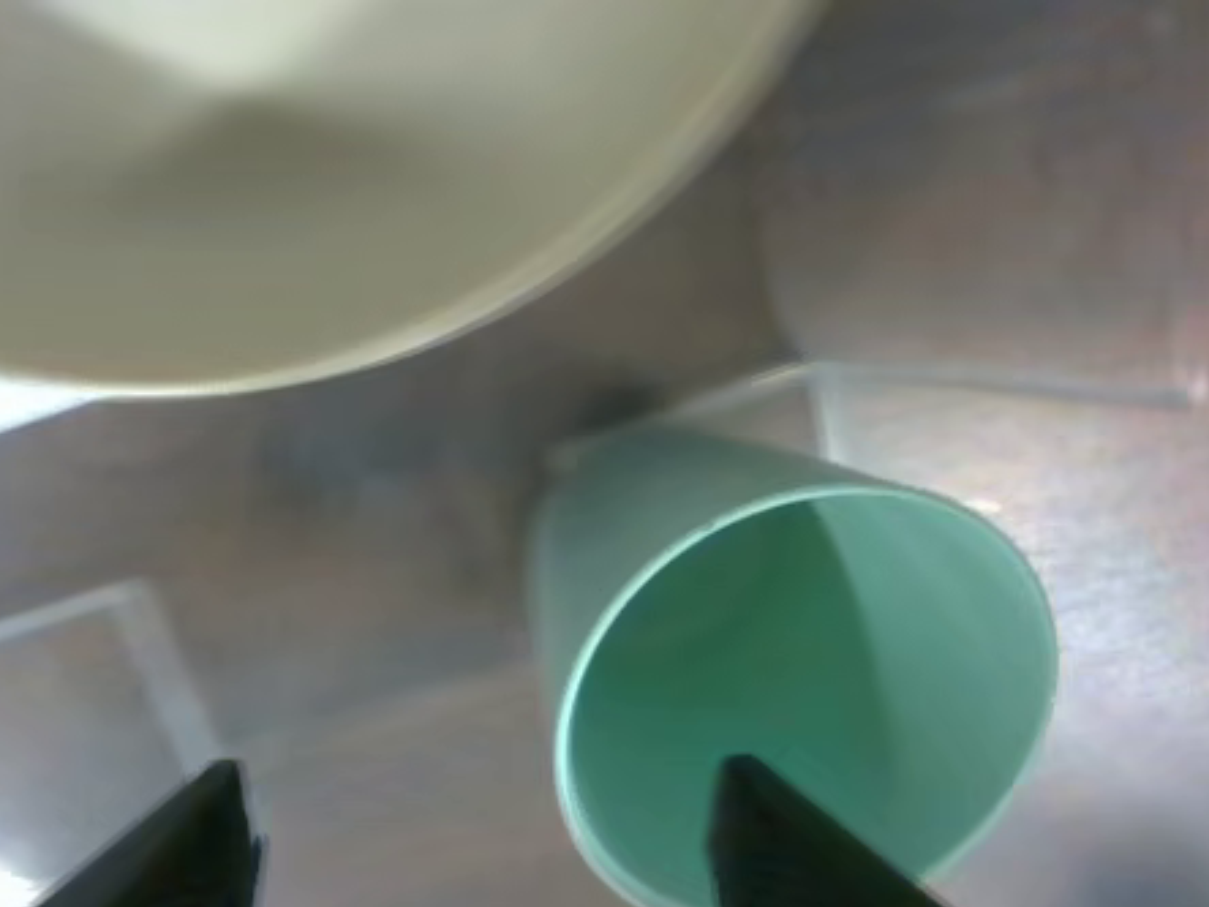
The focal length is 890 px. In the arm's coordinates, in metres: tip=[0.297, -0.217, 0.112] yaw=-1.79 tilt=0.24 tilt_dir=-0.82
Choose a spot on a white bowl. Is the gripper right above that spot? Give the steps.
White bowl: pixel (113, 194)
Where the gripper would land: (420, 507)
Gap right in the picture ≈ -0.053 m
Gap up in the picture ≈ 0.067 m
Picture right, in the arm's axes = (cos(yaw), sin(yaw)) = (cos(-1.79), sin(-1.79)) = (-0.217, -0.976)
Picture up, in the arm's axes = (-sin(yaw), cos(yaw)) = (0.976, -0.217)
Move = gap right × picture right + gap up × picture up = -0.053 × (-0.217, -0.976) + 0.067 × (0.976, -0.217) = (0.077, 0.037) m
Target = tip + move = (0.297, -0.217) + (0.077, 0.037) = (0.374, -0.180) m
Distance to move = √(0.077² + 0.037²) = 0.085 m
Lined up (within 0.02 m)? 0.085 ≥ 0.02, so no
